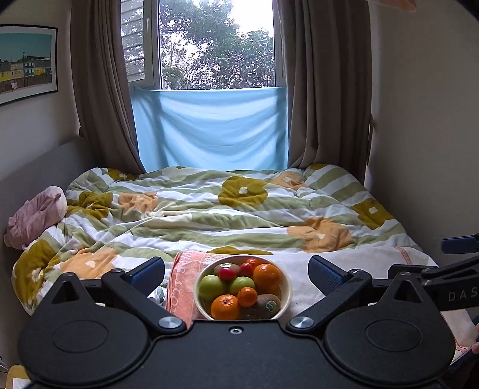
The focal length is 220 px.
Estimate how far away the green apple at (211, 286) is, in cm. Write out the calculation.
Actual size: about 5.2 cm
Opposite edges: (198, 293), (222, 281)
Size in pixels = sqrt((222 - 198)^2 + (293 - 281)^2) = 27 px
Depth = focal length * actual size / size in pixels = 220 * 5.2 / 27 = 42.4 cm
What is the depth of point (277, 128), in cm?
157.8
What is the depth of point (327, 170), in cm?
127.7
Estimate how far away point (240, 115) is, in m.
1.537
